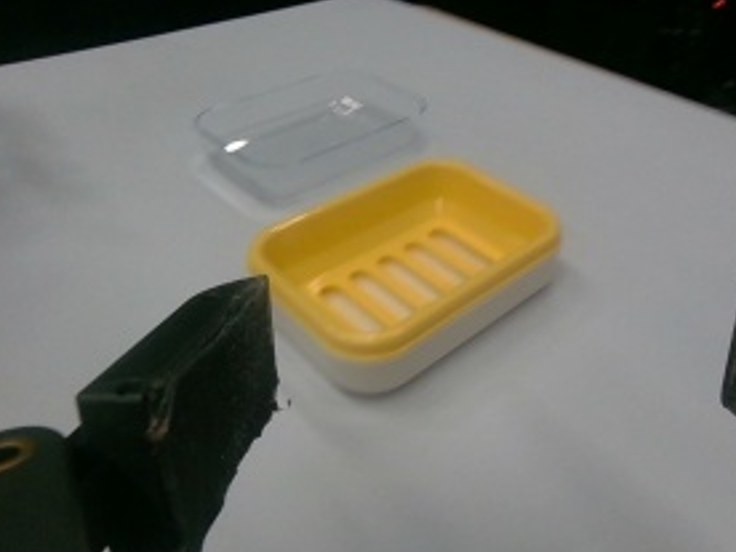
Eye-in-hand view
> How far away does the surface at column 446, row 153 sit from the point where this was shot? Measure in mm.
393 mm
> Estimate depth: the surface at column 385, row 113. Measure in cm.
44.0 cm
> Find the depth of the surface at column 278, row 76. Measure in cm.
50.7 cm
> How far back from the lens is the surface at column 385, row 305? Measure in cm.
26.4 cm
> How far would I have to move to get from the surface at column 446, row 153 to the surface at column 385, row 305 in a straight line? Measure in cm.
16.8 cm
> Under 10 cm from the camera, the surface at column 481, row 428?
nope
